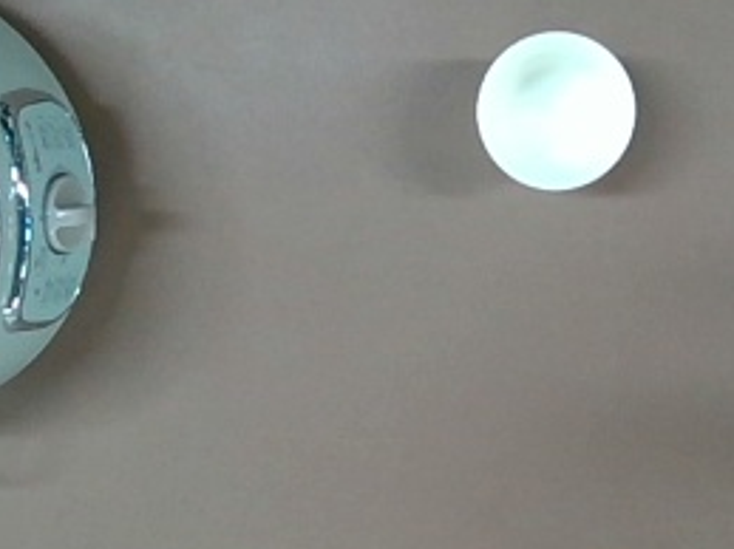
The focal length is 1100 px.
**Distance of the spot at (100, 26) from the lens, in cm? Digits only.**
64.4

**In this photo, does the spot at (514, 210) lie less than 25 centimeters from the point the shot was taken from? Reply YES or NO.**
NO

**need distance the spot at (177, 261) to the spot at (514, 210)
[cm] Digits only.**
19.9

**Tell me how far into the scene the spot at (276, 290) sits, measured from the camera. [cm] Digits only.**
64.9

